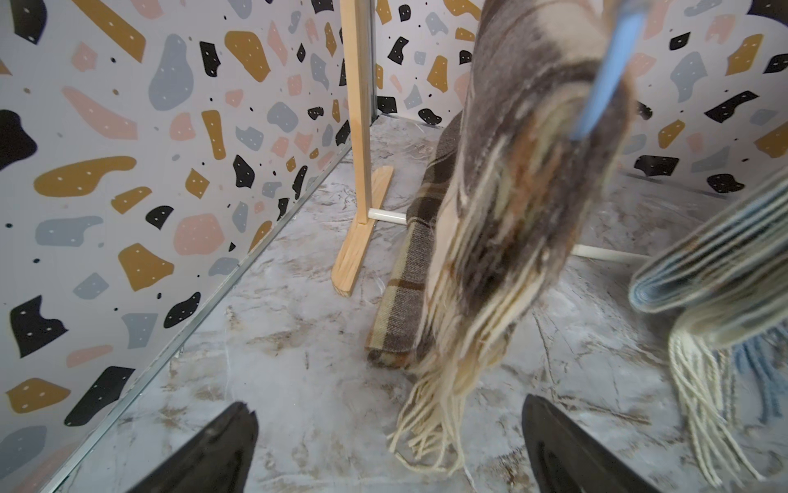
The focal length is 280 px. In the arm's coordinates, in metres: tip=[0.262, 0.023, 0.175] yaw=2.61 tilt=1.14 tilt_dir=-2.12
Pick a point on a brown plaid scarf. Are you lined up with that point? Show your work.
Brown plaid scarf: at (525, 180)
Spot straight below the gripper: (382, 457)
Offset right in the image ≈ 0.038 m
Offset up in the image ≈ 0.048 m
Image right, in the arm's axes = (cos(yaw), sin(yaw)) = (cos(2.61), sin(2.61)) = (-0.862, 0.507)
Image up, in the arm's axes = (-sin(yaw), cos(yaw)) = (-0.507, -0.862)
Move = offset right × image right + offset up × image up = 0.038 × (-0.862, 0.507) + 0.048 × (-0.507, -0.862) = (-0.057, -0.022) m
Goal = tip + move = (0.262, 0.023) + (-0.057, -0.022) = (0.205, 0.001) m
Length of the move = √((-0.057)² + (-0.022)²) = 0.061 m
Lined up (within 0.02 m)? 0.061 ≥ 0.02, so no
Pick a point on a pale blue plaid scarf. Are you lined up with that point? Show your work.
Pale blue plaid scarf: at (715, 264)
Spot straight below the gripper: (382, 457)
Offset right in the image ≈ 0.260 m
Offset up in the image ≈ 0.111 m
Image right, in the arm's axes = (cos(yaw), sin(yaw)) = (cos(2.61), sin(2.61)) = (-0.862, 0.507)
Image up, in the arm's axes = (-sin(yaw), cos(yaw)) = (-0.507, -0.862)
Move = offset right × image right + offset up × image up = 0.260 × (-0.862, 0.507) + 0.111 × (-0.507, -0.862) = (-0.280, 0.036) m
Goal = tip + move = (0.262, 0.023) + (-0.280, 0.036) = (-0.018, 0.059) m
Length of the move = √((-0.280)² + 0.036²) = 0.282 m
Lined up (within 0.02 m)? 0.282 ≥ 0.02, so no
